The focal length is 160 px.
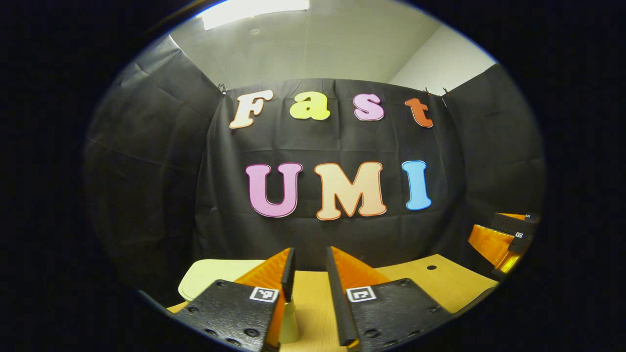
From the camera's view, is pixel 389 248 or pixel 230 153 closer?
pixel 389 248

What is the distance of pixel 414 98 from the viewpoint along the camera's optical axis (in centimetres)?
71.5

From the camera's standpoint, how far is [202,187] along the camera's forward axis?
74.2cm

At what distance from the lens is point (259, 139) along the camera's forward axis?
0.779 m

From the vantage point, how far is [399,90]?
75.3cm

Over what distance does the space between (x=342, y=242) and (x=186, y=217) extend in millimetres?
852

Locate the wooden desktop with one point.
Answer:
[420,283]

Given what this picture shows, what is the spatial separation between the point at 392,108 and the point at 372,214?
68.7cm

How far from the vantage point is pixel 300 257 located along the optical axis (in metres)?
0.672

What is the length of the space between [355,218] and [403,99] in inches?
33.83

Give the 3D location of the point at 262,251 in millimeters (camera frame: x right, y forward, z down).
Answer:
(-258, 687, 431)

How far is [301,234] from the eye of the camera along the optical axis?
685 mm

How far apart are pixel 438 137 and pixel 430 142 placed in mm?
82

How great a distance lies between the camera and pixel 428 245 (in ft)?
1.847

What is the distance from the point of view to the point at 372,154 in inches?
28.30

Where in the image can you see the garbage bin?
[210, 274]

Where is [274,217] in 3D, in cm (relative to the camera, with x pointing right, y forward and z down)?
(-18.6, 70.4, 21.9)

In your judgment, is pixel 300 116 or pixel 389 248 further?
pixel 300 116
